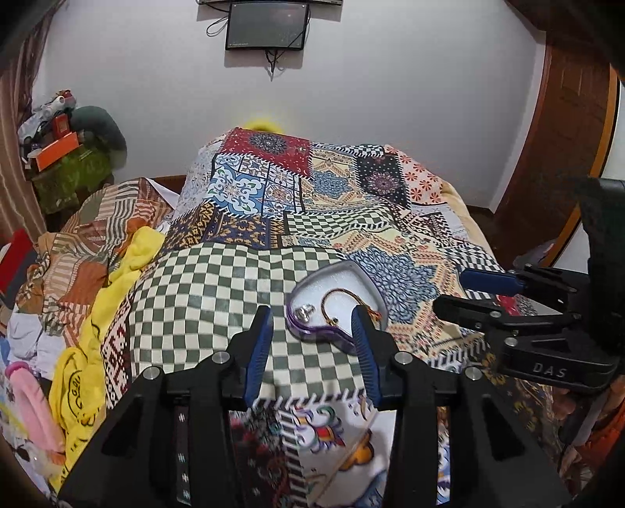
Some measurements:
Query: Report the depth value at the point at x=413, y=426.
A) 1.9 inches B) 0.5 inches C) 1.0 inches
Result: A
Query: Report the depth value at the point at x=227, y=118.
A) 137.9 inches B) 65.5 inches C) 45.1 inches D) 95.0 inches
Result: C
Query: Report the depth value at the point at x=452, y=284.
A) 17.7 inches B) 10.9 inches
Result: B
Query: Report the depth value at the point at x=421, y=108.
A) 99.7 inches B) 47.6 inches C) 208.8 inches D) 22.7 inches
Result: B
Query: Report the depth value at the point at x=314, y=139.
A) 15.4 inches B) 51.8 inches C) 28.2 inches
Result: B
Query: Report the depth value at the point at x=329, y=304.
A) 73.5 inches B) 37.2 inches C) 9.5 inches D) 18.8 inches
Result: C
